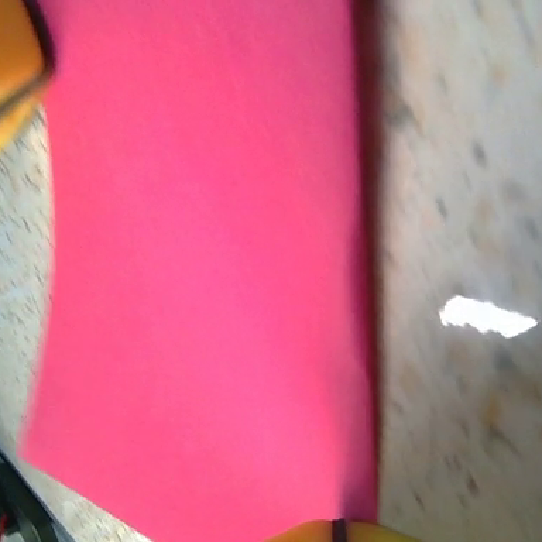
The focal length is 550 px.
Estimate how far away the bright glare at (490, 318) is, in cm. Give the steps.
Physical size ~ 1.0 cm
Endpoints: (441, 308), (531, 327)
Size in the image = sqrt((531 - 441)**2 + (327 - 308)**2) = 92 px
Depth = focal length * physical size / size in the image = 550 * 1.0 / 92 = 6.0 cm
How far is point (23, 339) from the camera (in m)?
0.216
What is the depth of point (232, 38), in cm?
6.9
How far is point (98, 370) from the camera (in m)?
0.153
